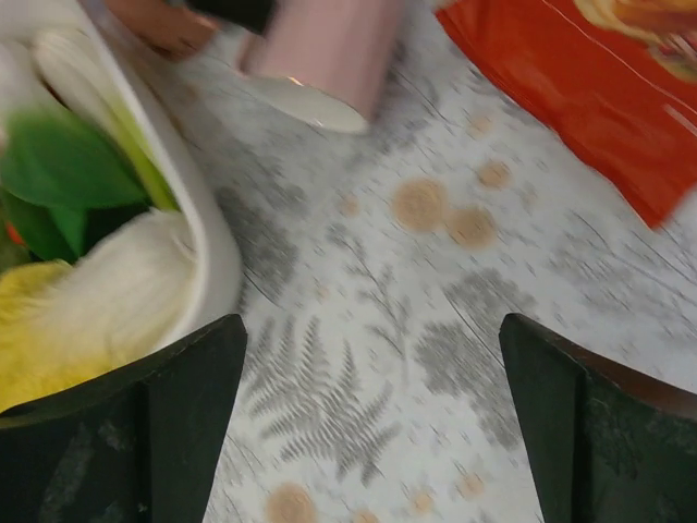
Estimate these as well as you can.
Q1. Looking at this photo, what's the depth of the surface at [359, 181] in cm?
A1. It's roughly 35 centimeters from the lens.

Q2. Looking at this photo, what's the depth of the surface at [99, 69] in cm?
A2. It's roughly 41 centimeters from the lens.

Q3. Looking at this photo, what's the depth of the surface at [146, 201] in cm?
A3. It's roughly 36 centimeters from the lens.

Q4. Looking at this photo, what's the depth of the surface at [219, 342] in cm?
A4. It's roughly 13 centimeters from the lens.

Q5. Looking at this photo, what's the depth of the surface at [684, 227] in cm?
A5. It's roughly 27 centimeters from the lens.

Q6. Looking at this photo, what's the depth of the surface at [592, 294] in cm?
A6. It's roughly 28 centimeters from the lens.

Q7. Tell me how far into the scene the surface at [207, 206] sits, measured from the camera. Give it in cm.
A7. Close to 34 centimeters.

